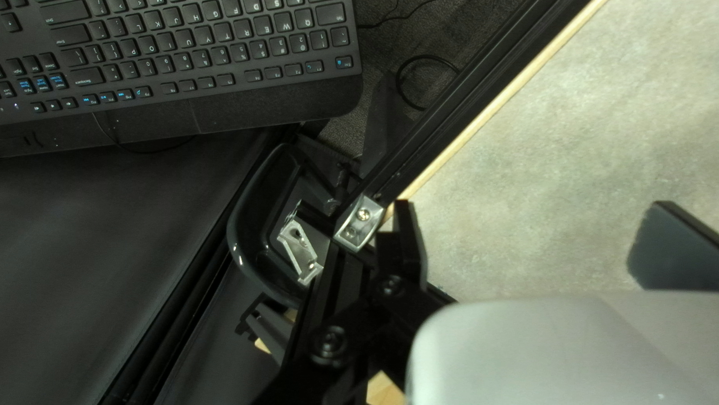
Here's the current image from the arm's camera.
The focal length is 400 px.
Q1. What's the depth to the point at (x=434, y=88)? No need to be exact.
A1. 1072 mm.

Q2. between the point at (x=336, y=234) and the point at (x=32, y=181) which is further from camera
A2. The point at (x=32, y=181).

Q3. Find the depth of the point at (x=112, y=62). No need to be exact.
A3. 389 mm.

